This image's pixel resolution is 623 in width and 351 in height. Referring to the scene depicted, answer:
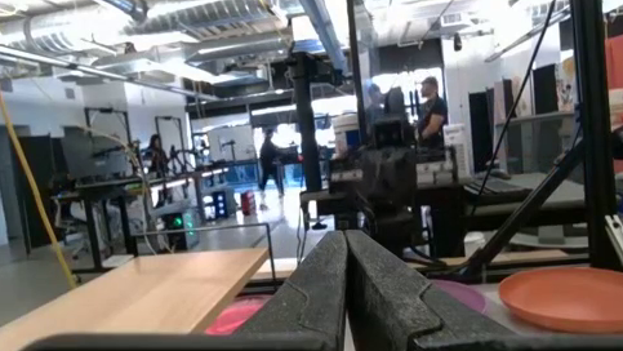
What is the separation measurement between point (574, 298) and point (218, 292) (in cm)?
50.3

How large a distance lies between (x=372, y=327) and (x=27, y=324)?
428mm

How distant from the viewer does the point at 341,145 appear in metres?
1.34

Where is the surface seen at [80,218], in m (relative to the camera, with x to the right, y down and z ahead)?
(-2.016, 0.378, 3.600)

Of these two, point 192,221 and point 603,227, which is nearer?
point 603,227

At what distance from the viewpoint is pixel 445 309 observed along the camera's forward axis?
2.57 inches

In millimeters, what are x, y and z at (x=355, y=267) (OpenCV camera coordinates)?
(9, 20, 89)

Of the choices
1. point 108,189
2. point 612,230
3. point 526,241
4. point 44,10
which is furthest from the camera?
point 44,10

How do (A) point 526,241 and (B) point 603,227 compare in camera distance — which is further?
(A) point 526,241

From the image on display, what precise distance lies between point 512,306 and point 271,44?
4.83 meters

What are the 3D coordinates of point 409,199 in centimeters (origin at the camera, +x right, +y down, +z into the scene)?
(13.6, 3.3, 58.1)

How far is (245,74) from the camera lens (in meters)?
5.27

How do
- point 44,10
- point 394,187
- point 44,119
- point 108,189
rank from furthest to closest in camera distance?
point 44,119, point 44,10, point 108,189, point 394,187

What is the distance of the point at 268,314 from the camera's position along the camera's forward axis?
6.4 centimetres

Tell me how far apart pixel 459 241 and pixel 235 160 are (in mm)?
4040

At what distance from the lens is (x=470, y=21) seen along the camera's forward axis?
16.396 ft

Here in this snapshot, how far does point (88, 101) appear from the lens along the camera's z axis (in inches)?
207.33

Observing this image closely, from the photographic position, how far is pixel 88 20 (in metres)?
4.26

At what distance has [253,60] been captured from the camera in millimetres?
5321

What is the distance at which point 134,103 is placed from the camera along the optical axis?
5.21 m

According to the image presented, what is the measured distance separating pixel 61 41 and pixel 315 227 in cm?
446.9

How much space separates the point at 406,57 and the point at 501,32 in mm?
1095

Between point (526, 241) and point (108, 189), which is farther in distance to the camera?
point (108, 189)
